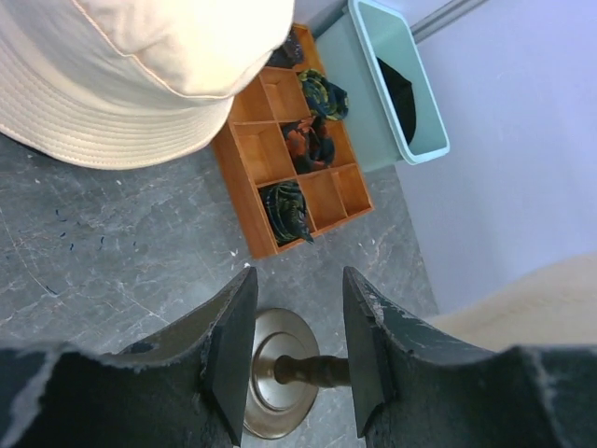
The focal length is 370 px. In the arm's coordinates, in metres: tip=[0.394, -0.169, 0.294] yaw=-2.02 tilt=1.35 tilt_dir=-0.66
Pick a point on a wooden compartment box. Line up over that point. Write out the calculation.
Wooden compartment box: pixel (285, 159)
Going straight down, the gripper lands at: (93, 326)
Offset right in the picture: about 0.194 m
Offset up in the picture: about 0.242 m
Picture right, in the arm's axes = (cos(yaw), sin(yaw)) = (cos(-2.02), sin(-2.02)) = (-0.434, -0.901)
Picture up, in the arm's axes = (-sin(yaw), cos(yaw)) = (0.901, -0.434)
Move = offset right * picture right + offset up * picture up = 0.194 * (-0.434, -0.901) + 0.242 * (0.901, -0.434) = (0.134, -0.280) m
New position = tip + move = (0.394, -0.169) + (0.134, -0.280) = (0.528, -0.449) m
Distance to move = sqrt(0.134^2 + (-0.280)^2) = 0.310 m
Lined up to begin with (within 0.02 m)? 0.310 >= 0.02, so no
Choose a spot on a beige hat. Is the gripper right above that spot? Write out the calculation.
Beige hat: pixel (122, 76)
Going straight down, the gripper lands at: (93, 326)
Offset right in the picture: about -0.062 m, ignoring height (the point only appears right of the landing spot because of the viewpoint)
Offset up in the picture: about 0.123 m
Picture right, in the arm's axes = (cos(yaw), sin(yaw)) = (cos(-2.02), sin(-2.02)) = (-0.434, -0.901)
Picture up, in the arm's axes = (-sin(yaw), cos(yaw)) = (0.901, -0.434)
Move = offset right * picture right + offset up * picture up = -0.062 * (-0.434, -0.901) + 0.123 * (0.901, -0.434) = (0.138, 0.002) m
New position = tip + move = (0.394, -0.169) + (0.138, 0.002) = (0.532, -0.167) m
Distance to move = sqrt(0.138^2 + 0.002^2) = 0.138 m
Lined up (within 0.02 m)? 0.138 >= 0.02, so no
